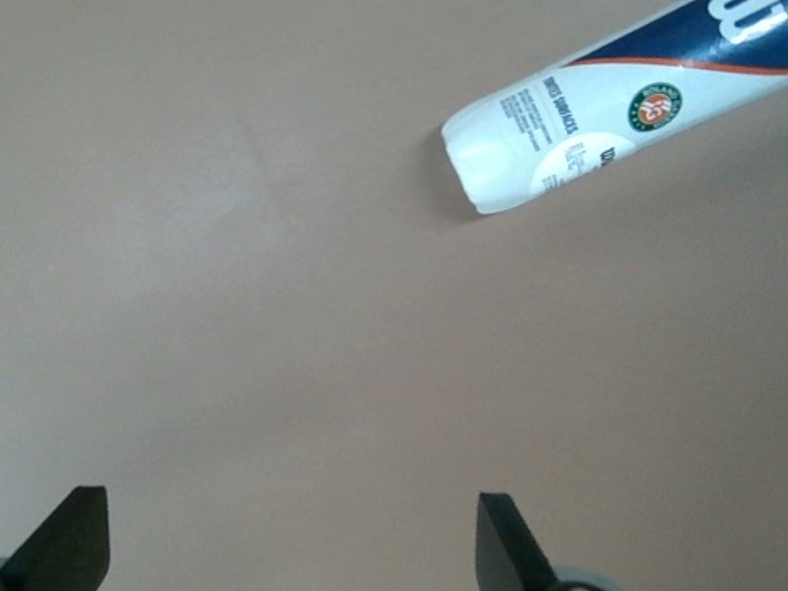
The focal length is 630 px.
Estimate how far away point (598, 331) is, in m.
0.471
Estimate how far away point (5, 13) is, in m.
0.524
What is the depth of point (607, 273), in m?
0.459
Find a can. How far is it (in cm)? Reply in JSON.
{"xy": [756, 33], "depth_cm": 34.0}
